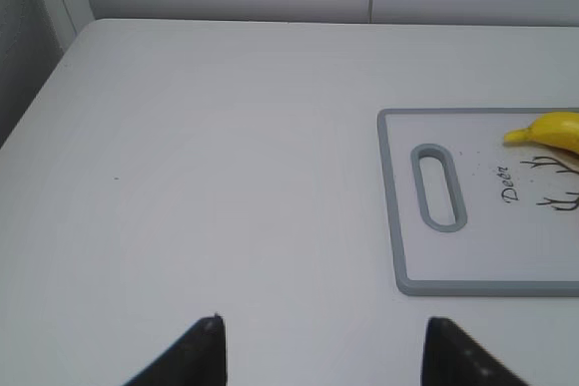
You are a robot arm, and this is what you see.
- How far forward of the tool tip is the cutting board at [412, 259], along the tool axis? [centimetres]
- 26.7 cm
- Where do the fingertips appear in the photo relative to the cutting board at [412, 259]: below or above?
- below
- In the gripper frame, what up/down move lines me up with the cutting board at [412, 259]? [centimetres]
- down: 9.6 cm
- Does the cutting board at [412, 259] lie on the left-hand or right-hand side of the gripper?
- right
